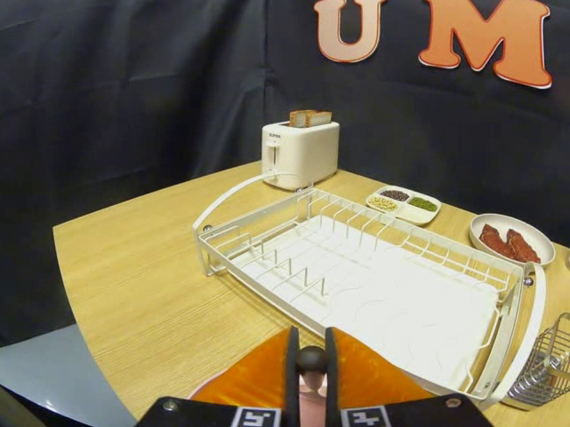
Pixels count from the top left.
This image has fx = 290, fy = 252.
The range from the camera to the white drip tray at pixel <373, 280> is 14.6 inches.
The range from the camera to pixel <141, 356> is 10.0 inches.
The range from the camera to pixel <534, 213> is 20.2 inches.
